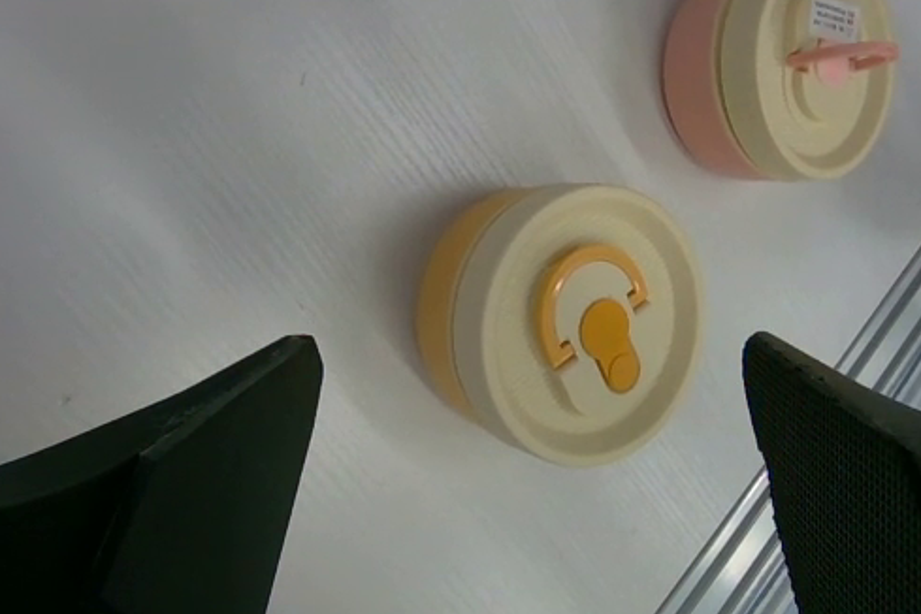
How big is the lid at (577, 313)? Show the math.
True size ≈ 11.0 cm
Edges: (577, 187), (577, 464)
Size in the image = 464 - 187 = 277 px
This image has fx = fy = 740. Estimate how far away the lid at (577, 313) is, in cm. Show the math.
Distance = focal length × true size / size in the image = 740 × 11.0 / 277 = 29.4 cm
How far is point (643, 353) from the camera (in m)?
0.313
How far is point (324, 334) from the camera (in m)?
0.301
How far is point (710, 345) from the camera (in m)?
0.424
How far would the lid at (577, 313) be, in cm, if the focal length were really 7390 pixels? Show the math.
Distance = focal length × true size / size in the image = 7390 × 11.0 / 277 = 293.5 cm
